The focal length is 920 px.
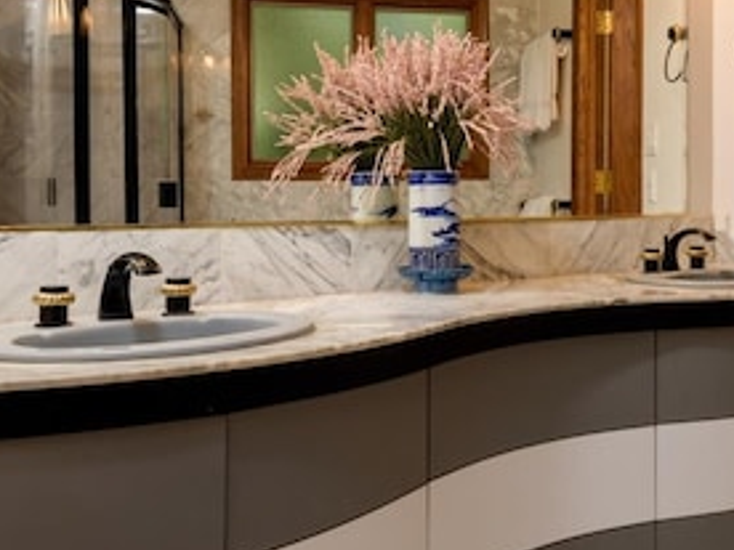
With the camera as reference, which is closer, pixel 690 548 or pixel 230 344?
pixel 230 344

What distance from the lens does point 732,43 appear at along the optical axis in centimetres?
271

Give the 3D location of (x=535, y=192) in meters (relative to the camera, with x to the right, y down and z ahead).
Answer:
(0.45, -0.22, 2.41)

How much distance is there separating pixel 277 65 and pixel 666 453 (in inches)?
47.6

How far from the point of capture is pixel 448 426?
167 cm

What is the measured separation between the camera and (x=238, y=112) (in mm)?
2018

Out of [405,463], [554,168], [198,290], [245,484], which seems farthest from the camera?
[554,168]

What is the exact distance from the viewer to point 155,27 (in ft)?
6.35

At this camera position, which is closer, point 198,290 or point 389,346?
point 389,346

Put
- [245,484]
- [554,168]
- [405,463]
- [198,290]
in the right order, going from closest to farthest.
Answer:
[245,484] < [405,463] < [198,290] < [554,168]

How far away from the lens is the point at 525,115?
7.67 ft

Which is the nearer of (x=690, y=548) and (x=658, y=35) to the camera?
(x=690, y=548)

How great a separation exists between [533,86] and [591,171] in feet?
1.08

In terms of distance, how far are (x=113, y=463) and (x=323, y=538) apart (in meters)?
0.35

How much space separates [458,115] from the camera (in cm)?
211

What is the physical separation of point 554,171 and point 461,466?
40.4 inches

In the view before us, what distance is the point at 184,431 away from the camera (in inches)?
49.7

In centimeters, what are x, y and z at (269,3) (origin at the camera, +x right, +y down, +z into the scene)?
(-21, -60, 203)

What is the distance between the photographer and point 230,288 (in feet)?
6.53

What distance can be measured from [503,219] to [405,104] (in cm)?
44

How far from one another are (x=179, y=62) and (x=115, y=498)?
1.02 meters

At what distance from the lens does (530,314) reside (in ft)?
5.88

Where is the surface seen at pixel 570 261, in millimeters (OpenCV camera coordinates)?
(568, -36, 2503)
